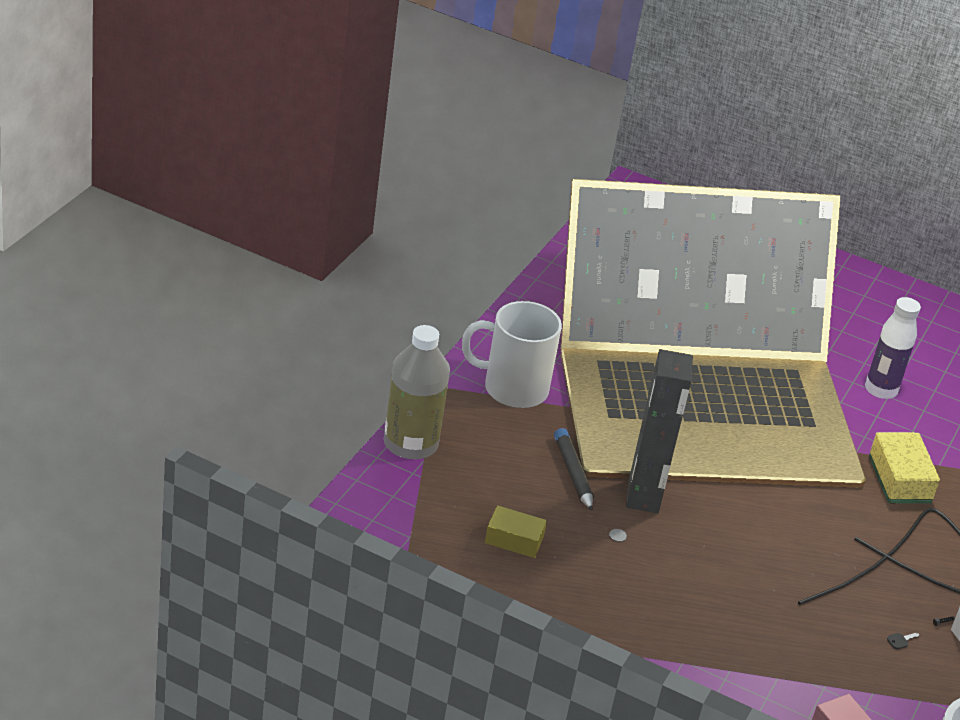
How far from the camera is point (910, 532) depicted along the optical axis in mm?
2388

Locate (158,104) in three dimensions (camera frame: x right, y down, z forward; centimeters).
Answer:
(-57.9, -46.0, 363.7)

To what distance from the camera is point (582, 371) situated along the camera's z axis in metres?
2.54

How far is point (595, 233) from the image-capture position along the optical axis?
2.56 meters

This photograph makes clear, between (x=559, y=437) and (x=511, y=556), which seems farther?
(x=559, y=437)

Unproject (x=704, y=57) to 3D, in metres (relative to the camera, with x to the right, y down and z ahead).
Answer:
(0.310, -0.417, 2.787)

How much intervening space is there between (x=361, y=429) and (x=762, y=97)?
965mm

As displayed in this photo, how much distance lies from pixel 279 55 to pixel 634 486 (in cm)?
139.4

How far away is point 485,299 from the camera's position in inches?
145.85

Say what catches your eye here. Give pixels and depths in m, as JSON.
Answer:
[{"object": "key", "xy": [900, 640], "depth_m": 2.246}, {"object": "laptop", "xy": [716, 308], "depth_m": 2.589}]

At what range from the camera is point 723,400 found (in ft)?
8.28

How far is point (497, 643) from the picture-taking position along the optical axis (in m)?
1.84

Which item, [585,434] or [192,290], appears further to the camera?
[192,290]

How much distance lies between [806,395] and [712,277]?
19.2 cm

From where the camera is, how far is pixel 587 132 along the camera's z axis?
13.792 ft

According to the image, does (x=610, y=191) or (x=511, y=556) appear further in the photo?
(x=610, y=191)

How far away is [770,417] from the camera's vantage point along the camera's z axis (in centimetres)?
251.2

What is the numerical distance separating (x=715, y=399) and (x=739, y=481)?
5.61 inches
